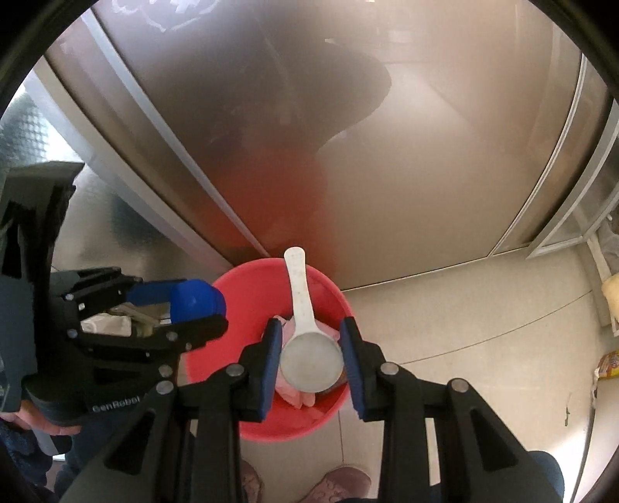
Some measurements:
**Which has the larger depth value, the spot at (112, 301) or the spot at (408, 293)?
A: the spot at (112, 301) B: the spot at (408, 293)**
B: the spot at (408, 293)

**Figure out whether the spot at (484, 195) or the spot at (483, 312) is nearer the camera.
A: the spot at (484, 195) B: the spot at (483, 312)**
A: the spot at (484, 195)

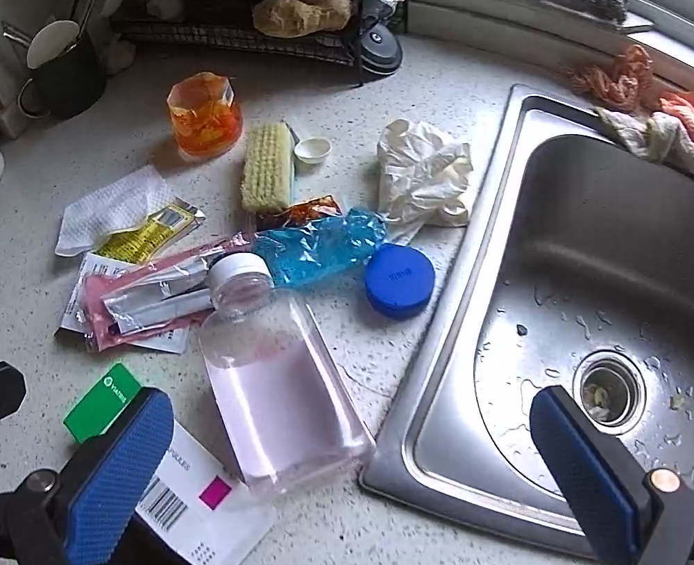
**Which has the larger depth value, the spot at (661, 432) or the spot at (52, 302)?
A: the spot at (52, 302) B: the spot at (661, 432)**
B: the spot at (661, 432)

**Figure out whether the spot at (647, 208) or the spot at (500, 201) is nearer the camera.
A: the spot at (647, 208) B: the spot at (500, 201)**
B: the spot at (500, 201)

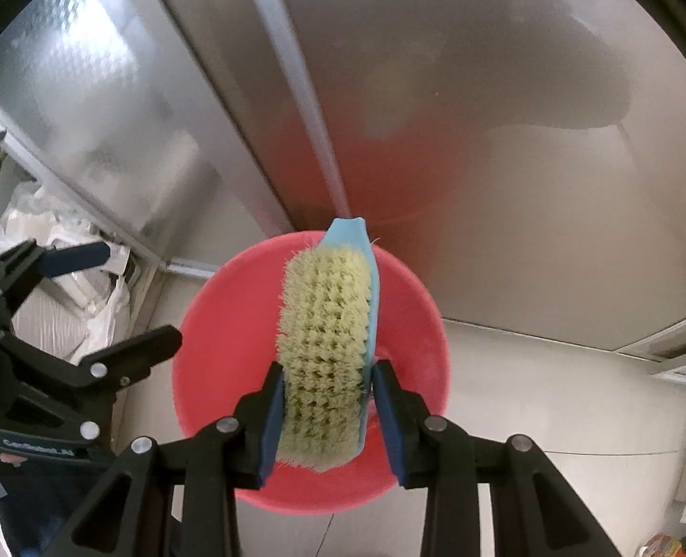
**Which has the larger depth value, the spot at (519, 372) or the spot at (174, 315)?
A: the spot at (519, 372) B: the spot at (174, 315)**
B: the spot at (174, 315)

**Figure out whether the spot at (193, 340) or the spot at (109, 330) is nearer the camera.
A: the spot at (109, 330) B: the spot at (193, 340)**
B: the spot at (193, 340)

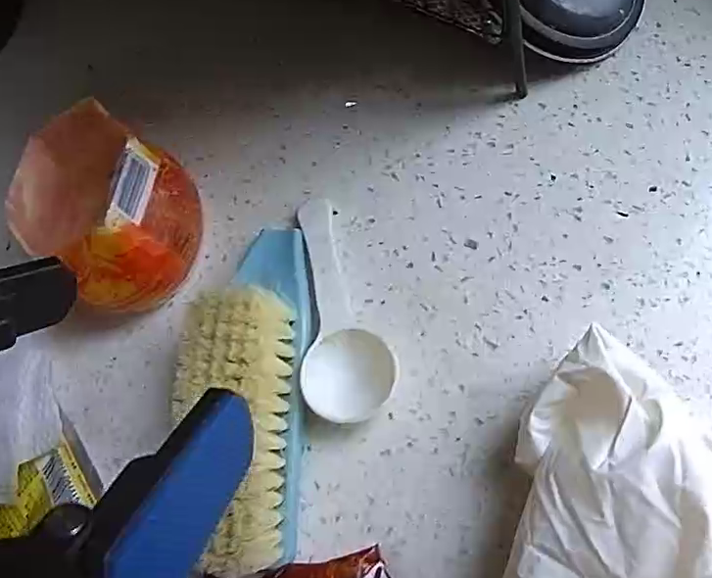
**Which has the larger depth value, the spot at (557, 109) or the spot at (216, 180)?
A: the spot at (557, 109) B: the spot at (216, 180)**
B: the spot at (216, 180)

